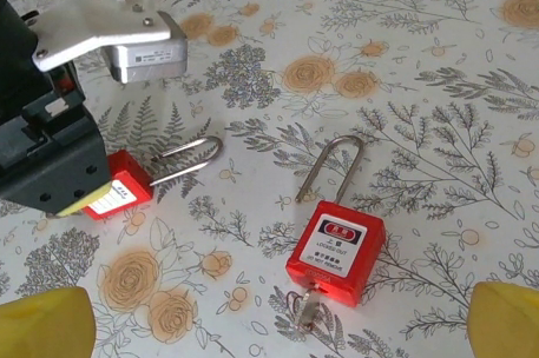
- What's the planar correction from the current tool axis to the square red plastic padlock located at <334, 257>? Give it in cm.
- right 3.0 centimeters, then down 8.7 centimeters
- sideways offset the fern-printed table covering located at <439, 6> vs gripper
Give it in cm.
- right 13.3 centimeters
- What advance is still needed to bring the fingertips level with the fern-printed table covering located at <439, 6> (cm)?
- ~30.7 centimeters
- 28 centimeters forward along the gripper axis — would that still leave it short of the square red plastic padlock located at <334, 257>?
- no
